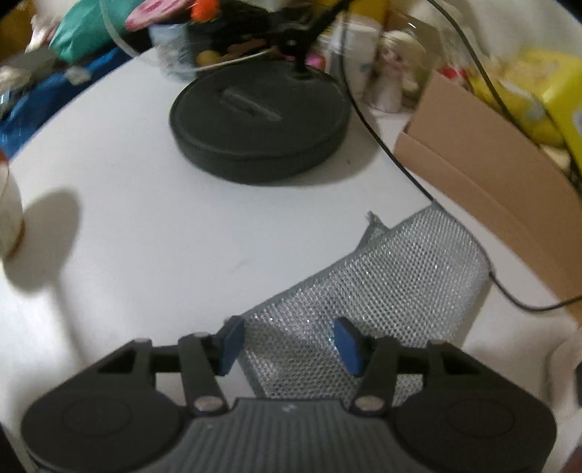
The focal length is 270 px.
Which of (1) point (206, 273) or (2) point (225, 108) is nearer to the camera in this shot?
(1) point (206, 273)

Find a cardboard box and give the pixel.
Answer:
[492, 164]

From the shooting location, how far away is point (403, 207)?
210 mm

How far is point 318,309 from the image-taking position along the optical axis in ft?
0.543

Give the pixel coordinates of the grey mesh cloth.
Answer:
(378, 289)

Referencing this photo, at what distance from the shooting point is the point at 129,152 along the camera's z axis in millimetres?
233

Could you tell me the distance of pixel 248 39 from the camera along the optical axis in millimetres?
240

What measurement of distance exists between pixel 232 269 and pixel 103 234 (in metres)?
0.121

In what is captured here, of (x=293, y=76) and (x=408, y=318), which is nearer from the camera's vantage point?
(x=408, y=318)

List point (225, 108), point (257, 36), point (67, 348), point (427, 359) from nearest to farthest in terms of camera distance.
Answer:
1. point (427, 359)
2. point (67, 348)
3. point (225, 108)
4. point (257, 36)

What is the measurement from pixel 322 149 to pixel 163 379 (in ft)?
0.652

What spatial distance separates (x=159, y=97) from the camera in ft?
0.911

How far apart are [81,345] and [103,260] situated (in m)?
0.070

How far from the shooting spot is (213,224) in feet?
0.645

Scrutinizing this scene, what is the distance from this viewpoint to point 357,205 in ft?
0.685

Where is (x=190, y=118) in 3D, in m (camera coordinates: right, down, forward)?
(-0.086, -0.104, 0.212)

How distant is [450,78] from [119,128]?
0.334m

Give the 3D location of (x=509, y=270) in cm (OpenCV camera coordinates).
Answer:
(19.6, 2.6, 18.7)

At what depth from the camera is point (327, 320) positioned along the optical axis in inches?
6.38
